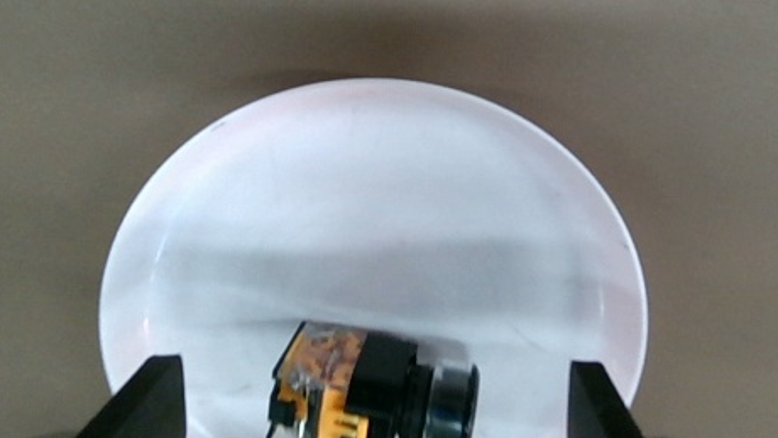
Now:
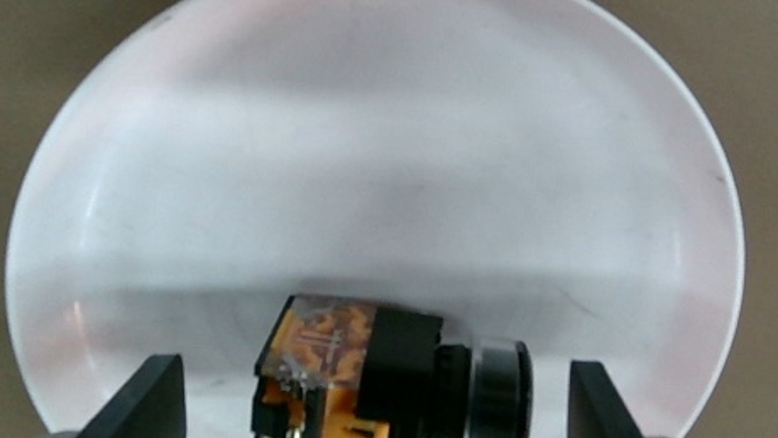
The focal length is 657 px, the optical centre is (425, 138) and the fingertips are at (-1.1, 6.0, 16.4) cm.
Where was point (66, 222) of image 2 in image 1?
[143, 259]
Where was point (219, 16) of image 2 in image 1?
[259, 119]
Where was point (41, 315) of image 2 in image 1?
[120, 328]
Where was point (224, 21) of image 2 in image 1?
[262, 122]
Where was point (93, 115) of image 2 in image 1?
[166, 186]
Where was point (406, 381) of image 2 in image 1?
[383, 389]
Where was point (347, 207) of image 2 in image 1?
[348, 257]
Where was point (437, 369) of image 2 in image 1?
[406, 382]
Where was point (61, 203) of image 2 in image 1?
[140, 246]
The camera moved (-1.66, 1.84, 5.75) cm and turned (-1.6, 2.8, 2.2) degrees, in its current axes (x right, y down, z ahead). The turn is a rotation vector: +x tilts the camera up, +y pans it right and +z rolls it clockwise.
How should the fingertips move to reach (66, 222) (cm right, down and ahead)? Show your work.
Match in image 1: (143, 259)
Lens distortion: small
With the camera's turn undone = (143, 259) rotated by (1.6, -2.8, -2.2) degrees = (110, 254)
Disparity in x = 110 - 66 = 44 px
Pixels from centre = 110 - 425 = -315 px
Depth = (focal length · move right - pixels from centre · move ahead) / disparity = (657 · (-1.66) - (-315) · 5.75) / 44 = (-1090.62 - (-1811.25)) / 44 = 720.63 / 44 = 16.4 cm
Right of the camera = (x - centre x) · depth / focal length = (66 - 425) · 16.4 / 657 = -9.0 cm
Down from the camera = (y - centre y) · depth / focal length = (222 - 138) · 16.4 / 657 = 2.1 cm
Offset = (right, down, depth) - fingertips = (-9.0, 2.1, 16.4) - (-1.1, 6.0, 16.4) = (-7.9, -3.9, 0.0) cm
Is that point where the fingertips would close? no
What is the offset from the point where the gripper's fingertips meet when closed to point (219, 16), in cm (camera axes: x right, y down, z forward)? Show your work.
Match in image 1: (259, 119)
Lens distortion: small
With the camera's turn undone = (259, 119) rotated by (1.6, -2.8, -2.2) degrees = (223, 107)
Disparity in y = 107 - 16 = 91 px
Pixels from centre = 107 - 138 = -31 px
Depth = (focal length · move down - pixels from centre · move ahead) / disparity = (657 · 1.84 - (-31) · 5.75) / 91 = (1208.88 - (-178.25)) / 91 = 1387.13 / 91 = 15.2 cm
Right of the camera = (x - centre x) · depth / focal length = (219 - 425) · 15.2 / 657 = -4.8 cm
Down from the camera = (y - centre y) · depth / focal length = (16 - 138) · 15.2 / 657 = -2.8 cm
Offset = (right, down, depth) - fingertips = (-4.8, -2.8, 15.2) - (-1.1, 6.0, 16.4) = (-3.7, -8.8, -1.2) cm
Is that point where the fingertips would close? no
